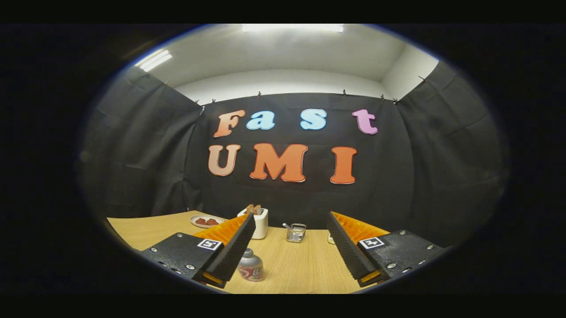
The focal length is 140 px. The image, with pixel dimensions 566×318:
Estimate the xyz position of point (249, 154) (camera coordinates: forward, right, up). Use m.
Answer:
(1.006, -0.268, 0.086)

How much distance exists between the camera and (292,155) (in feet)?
3.15

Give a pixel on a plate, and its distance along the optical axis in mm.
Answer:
[204,221], 737 mm

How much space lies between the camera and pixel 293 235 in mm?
648

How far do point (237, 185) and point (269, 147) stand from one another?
38.3cm

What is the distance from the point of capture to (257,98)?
1095mm

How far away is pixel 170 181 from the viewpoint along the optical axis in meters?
0.83

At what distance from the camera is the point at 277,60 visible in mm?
1667

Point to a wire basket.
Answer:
[295,232]

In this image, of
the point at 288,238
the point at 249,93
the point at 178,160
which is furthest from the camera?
the point at 249,93

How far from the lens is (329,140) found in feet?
3.11

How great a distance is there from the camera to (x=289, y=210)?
906 mm

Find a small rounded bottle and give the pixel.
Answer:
(250,266)

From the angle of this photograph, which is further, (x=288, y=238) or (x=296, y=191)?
(x=296, y=191)

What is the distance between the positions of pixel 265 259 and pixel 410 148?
1283 mm

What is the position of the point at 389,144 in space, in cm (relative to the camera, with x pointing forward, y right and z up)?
(87.5, 76.5, 17.4)

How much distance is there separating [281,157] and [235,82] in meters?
1.80

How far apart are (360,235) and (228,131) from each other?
3.841 ft

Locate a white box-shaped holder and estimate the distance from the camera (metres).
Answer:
(260,223), 0.611 metres

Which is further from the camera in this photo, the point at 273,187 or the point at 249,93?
the point at 249,93

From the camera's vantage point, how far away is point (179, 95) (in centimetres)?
86.5
